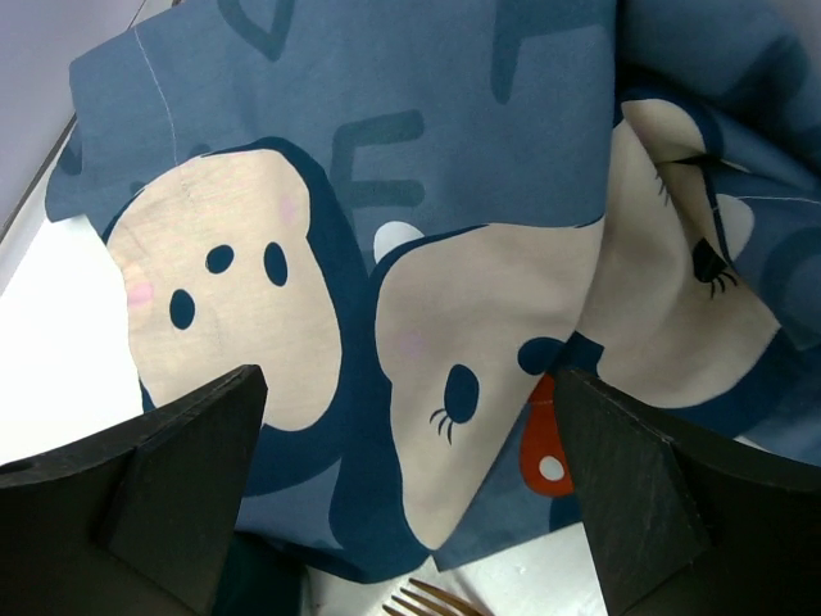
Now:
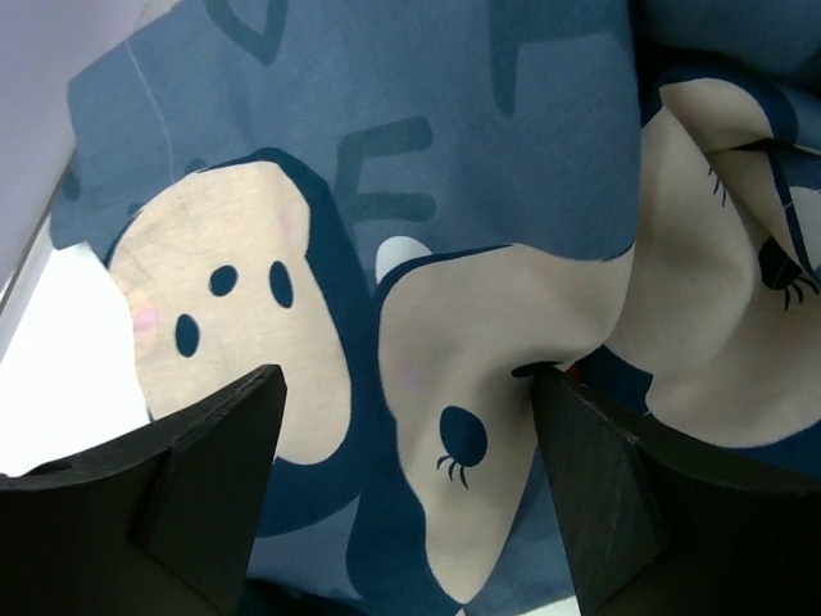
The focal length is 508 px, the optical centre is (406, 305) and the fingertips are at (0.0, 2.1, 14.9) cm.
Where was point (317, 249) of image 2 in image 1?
[317, 231]
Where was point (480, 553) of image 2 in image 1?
[451, 506]
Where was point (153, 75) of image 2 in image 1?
[160, 62]
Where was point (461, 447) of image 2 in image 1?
[453, 404]
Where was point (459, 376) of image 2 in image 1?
[452, 345]
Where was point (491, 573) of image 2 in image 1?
[459, 523]
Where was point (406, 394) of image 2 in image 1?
[403, 360]
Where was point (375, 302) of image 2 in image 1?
[373, 280]
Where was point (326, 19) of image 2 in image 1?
[330, 21]
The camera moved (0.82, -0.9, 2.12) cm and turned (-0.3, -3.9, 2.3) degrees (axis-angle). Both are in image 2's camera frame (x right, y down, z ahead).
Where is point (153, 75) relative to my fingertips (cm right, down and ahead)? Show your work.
In image 1: (160, 62)
Lens distortion: small
Without the rotation = (160, 62) rotated by (0.3, 3.9, -2.3) degrees = (192, 75)
Parallax in x = 192 - 153 = 39 px
Pixels from centre = 192 - 406 = -214 px
Depth = (focal length * move right - pixels from centre * move ahead) / parallax = (508 * 0.82 - (-214) * 2.12) / 39 = (416.56 - (-453.68)) / 39 = 870.24 / 39 = 22.3 cm
Right of the camera ~ -11.3 cm
Down from the camera ~ -10.3 cm
Offset = (right, down, depth) - fingertips = (-11.3, -10.3, 22.3) - (0.0, 2.1, 14.9) = (-11.3, -12.4, 7.4) cm
Between the fingers? no
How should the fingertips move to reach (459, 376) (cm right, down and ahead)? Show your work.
In image 1: (452, 345)
Lens distortion: small
Without the rotation = (452, 345) rotated by (0.3, 3.9, -2.3) degrees = (489, 340)
Parallax in y = 340 - 376 = -36 px
Pixels from centre = 340 - 305 = 35 px
Depth = (focal length * move down - pixels from centre * move ahead) / parallax = (508 * (-0.9) - 35 * 2.12) / (-36) = (-457.2 - 74.2) / (-36) = -531.4 / (-36) = 14.8 cm
Right of the camera = (x - centre x) * depth / focal length = (459 - 406) * 14.8 / 508 = 1.5 cm
Down from the camera = (y - centre y) * depth / focal length = (376 - 305) * 14.8 / 508 = 2.1 cm
Offset = (right, down, depth) - fingertips = (1.5, 2.1, 14.8) - (0.0, 2.1, 14.9) = (1.5, 0.0, -0.1) cm
Between the fingers? yes
